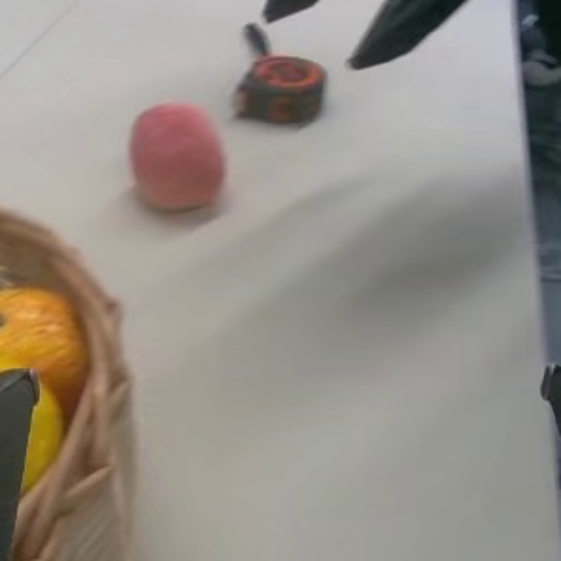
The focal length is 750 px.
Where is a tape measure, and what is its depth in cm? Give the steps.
Position in the image: (280, 89)
Endpoints: (247, 71), (324, 83)
Size in pixels = sqrt((324 - 247)**2 + (83 - 71)**2) = 78 px
Physical size ~ 5.4 cm
Distance from the camera = focal length * physical size / size in pixels = 750 * 5.4 / 78 = 51.9 cm
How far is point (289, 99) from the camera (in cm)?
50.6
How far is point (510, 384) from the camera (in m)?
0.357
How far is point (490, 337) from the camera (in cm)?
37.9
